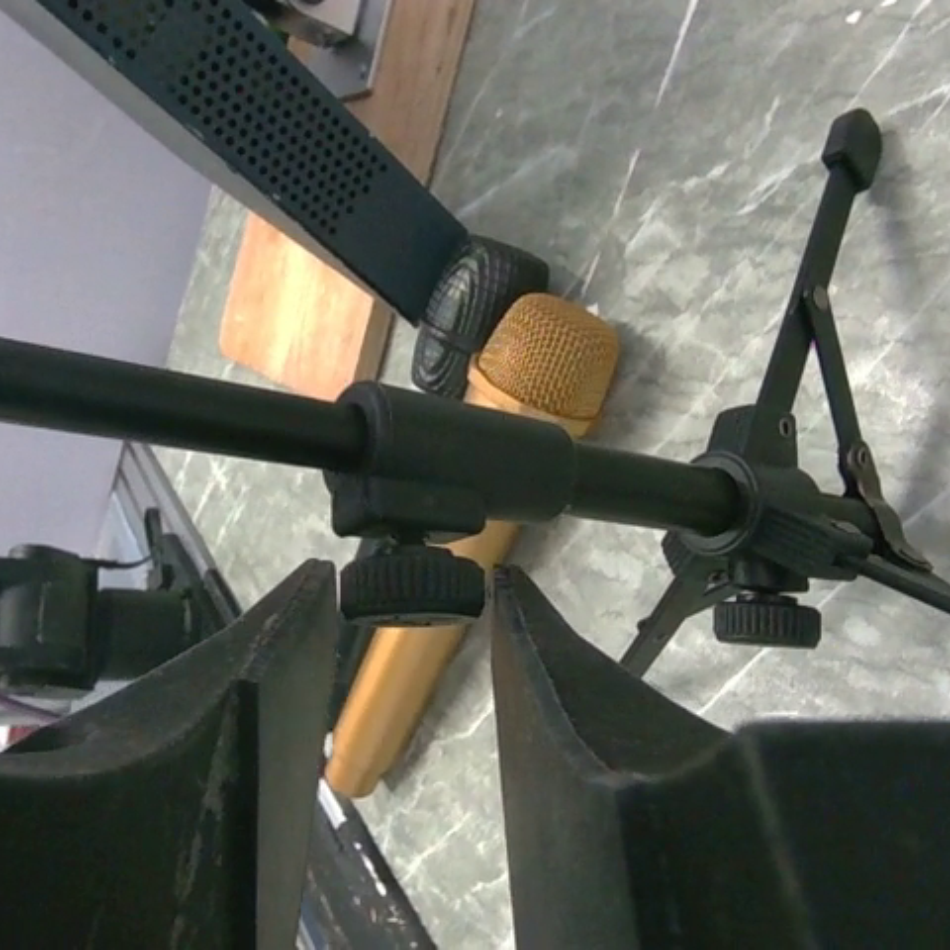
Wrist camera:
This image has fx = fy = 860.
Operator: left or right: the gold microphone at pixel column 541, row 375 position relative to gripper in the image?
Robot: right
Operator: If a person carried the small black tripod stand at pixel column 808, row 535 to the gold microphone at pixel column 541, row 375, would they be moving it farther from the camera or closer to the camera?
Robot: farther
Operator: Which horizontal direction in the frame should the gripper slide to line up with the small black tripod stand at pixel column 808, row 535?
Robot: right
